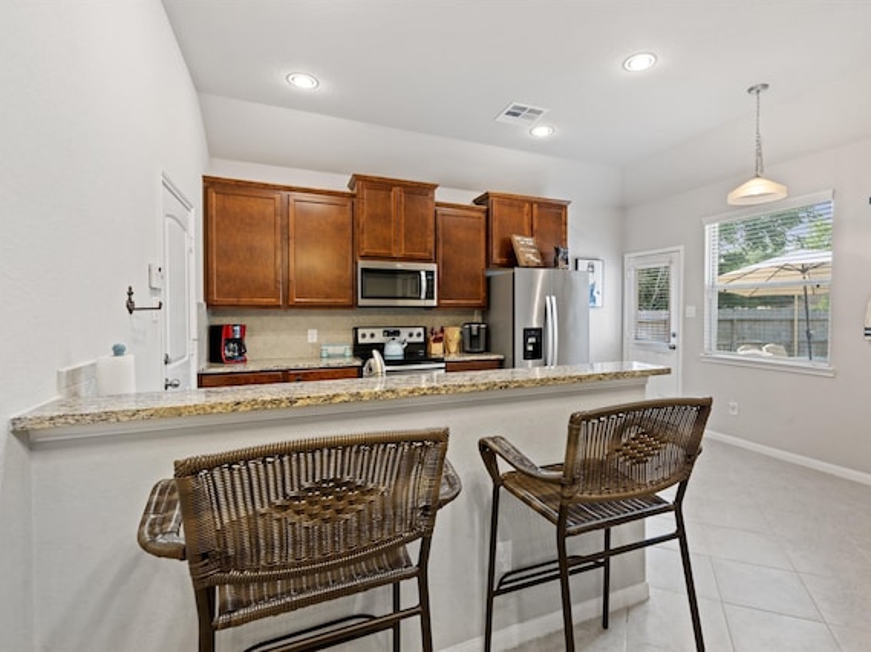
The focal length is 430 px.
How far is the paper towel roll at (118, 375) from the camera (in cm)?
143.0
